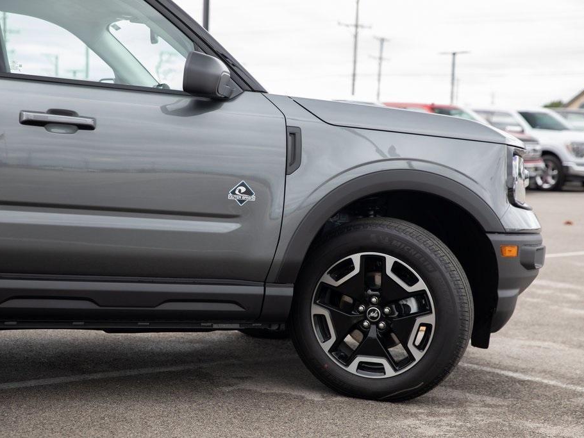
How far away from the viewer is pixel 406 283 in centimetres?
379

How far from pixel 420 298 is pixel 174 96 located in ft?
4.59

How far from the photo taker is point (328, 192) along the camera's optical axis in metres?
3.72

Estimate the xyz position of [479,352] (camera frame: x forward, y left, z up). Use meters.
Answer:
(4.97, -1.09, -0.78)

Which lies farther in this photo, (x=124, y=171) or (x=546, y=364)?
(x=546, y=364)

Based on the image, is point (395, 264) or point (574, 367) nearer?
point (395, 264)

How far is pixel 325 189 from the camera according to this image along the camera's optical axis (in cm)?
372

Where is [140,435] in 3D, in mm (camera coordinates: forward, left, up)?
(3287, 585, -832)

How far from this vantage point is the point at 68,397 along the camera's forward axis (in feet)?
12.4

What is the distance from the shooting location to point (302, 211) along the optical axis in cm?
370

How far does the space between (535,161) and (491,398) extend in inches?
643

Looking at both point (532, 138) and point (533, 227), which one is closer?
point (533, 227)

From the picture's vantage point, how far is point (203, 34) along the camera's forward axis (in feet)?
12.3

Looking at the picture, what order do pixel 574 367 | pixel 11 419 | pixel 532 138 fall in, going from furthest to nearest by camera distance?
pixel 532 138 → pixel 574 367 → pixel 11 419

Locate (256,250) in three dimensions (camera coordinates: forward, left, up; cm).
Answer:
(367, 15, -13)

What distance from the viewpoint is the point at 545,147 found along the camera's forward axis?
1993cm

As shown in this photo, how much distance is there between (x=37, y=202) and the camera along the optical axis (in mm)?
3418

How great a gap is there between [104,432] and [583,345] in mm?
3098

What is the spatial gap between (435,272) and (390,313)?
0.28 meters

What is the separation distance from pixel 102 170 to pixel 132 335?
1.91m

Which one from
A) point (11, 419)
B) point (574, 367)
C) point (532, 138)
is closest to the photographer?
point (11, 419)

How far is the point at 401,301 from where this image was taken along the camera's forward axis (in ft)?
12.6

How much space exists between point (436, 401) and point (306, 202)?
3.66ft
